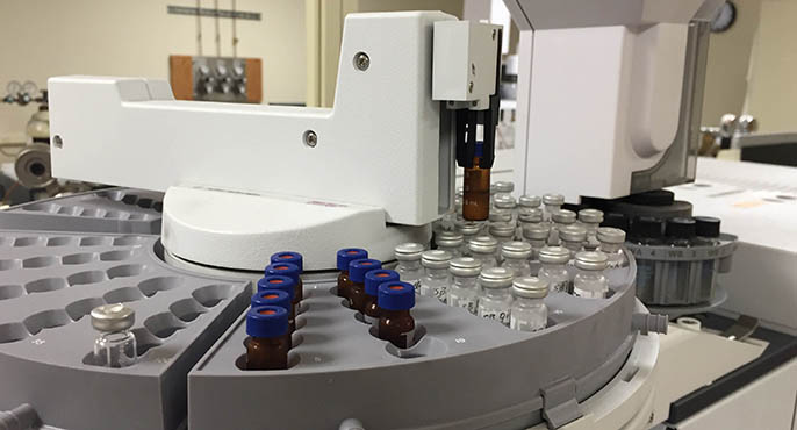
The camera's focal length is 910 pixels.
How far apart, point to point, are the clear glass vial at (114,335) and the amber glass vial at (396,314)? Measure in millimetres. Roughly is fine. Say it as you would aloud.
eighty-six millimetres
Which is nearer to us in this shot, the clear glass vial at (114,335) or point (250,244)?
the clear glass vial at (114,335)
which one is more distant point (460,277) or point (354,181)
point (354,181)
What's the depth to the amber glass vial at (396,314)? Measure in millimetres. Roughly is fine. Say it as you would aloud.
two hundred eighty-seven millimetres
